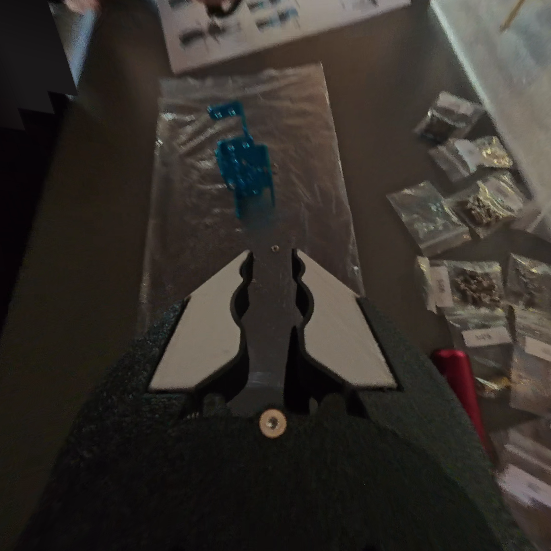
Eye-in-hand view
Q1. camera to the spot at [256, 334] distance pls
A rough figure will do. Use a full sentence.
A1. From the viewpoint of this photo, the spot at [256, 334] is 0.17 metres away.

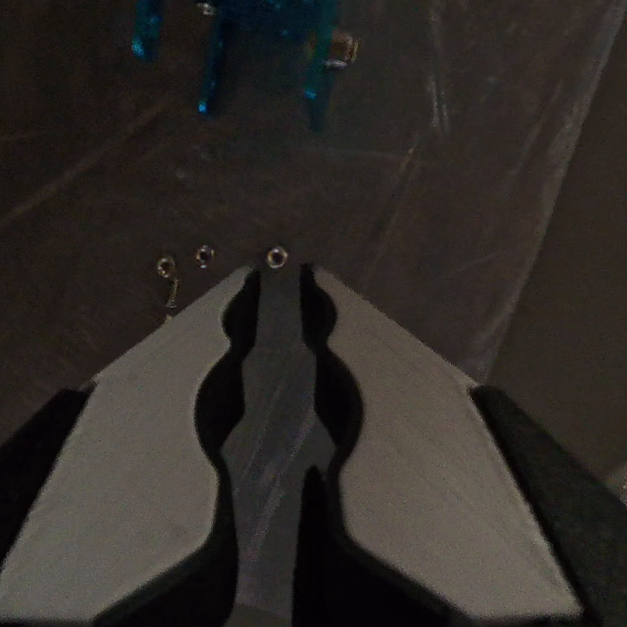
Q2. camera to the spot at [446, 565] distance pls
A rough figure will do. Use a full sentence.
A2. From the viewpoint of this photo, the spot at [446, 565] is 0.07 metres away.

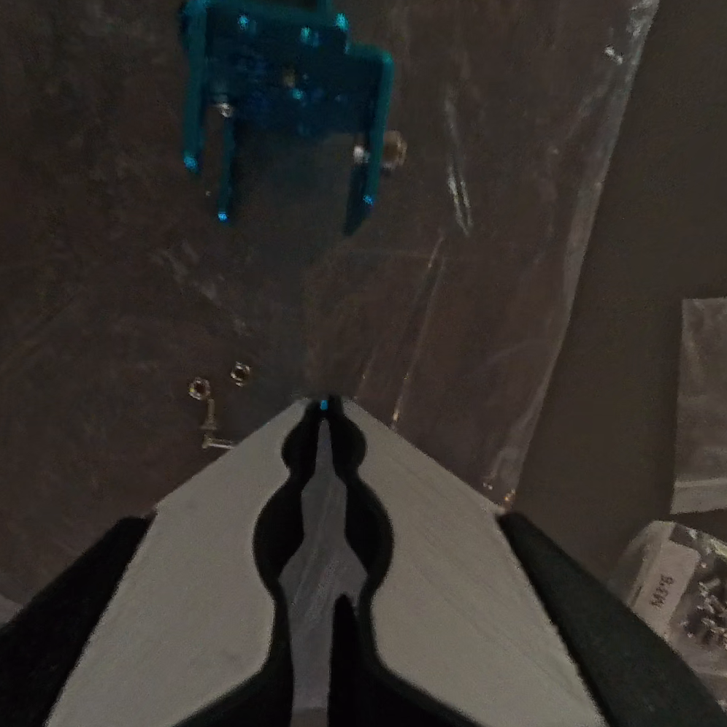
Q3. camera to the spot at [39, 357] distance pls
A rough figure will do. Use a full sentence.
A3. From the viewpoint of this photo, the spot at [39, 357] is 0.15 metres away.

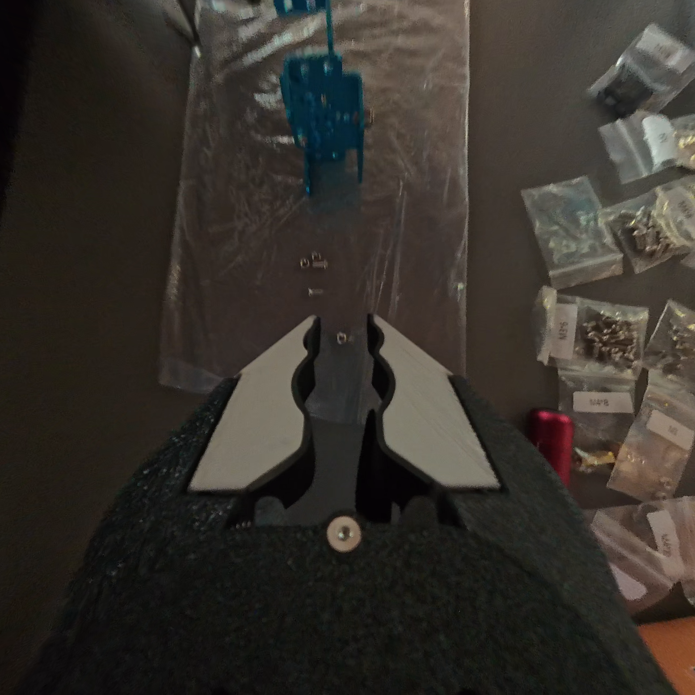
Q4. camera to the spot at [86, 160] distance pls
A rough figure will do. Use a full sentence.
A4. From the viewpoint of this photo, the spot at [86, 160] is 0.19 metres away.

